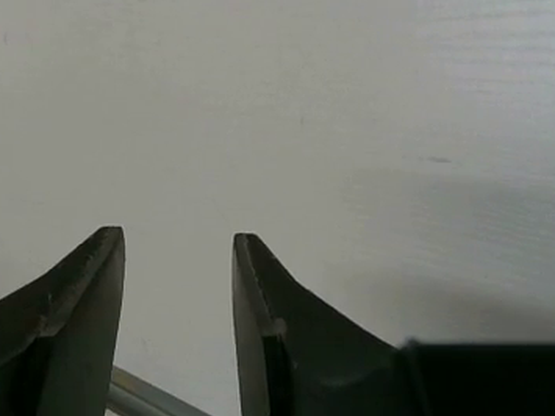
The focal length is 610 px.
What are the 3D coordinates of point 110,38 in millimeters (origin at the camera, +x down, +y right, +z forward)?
(-94, -93, 327)

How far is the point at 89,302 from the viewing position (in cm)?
10.2

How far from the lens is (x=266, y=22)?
0.268 metres

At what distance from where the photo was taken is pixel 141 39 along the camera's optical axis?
1.030ft

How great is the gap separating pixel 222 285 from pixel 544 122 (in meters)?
0.167

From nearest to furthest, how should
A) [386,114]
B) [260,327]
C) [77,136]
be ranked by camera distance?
[260,327], [386,114], [77,136]

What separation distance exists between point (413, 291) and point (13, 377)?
206 mm

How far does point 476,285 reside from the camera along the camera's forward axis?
9.34 inches

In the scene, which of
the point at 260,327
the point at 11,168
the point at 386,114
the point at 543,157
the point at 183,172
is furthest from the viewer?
the point at 11,168

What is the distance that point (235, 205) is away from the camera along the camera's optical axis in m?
0.298

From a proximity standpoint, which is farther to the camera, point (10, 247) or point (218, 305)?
point (10, 247)

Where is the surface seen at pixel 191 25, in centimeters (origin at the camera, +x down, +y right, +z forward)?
(-8.9, -4.2, 29.2)

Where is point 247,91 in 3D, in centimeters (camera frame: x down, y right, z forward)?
(-5.4, -1.4, 28.0)

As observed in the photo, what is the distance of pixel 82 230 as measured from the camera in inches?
14.77

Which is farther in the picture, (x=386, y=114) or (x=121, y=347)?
(x=121, y=347)

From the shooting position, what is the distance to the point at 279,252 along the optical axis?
28.8 cm

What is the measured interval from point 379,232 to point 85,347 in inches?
6.80

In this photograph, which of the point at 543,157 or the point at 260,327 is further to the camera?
the point at 543,157

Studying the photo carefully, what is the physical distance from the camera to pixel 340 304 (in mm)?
274

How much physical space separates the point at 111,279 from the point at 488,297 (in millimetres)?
155

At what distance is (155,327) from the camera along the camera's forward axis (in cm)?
35.0
